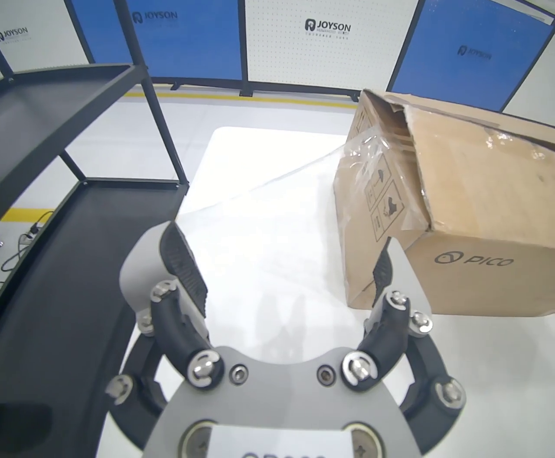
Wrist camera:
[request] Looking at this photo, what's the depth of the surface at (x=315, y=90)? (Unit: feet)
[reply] 7
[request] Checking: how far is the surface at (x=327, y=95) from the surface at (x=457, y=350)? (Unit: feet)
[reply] 9
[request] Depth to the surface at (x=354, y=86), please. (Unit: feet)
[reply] 7
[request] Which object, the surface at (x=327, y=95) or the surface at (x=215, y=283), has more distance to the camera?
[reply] surface at (x=327, y=95)
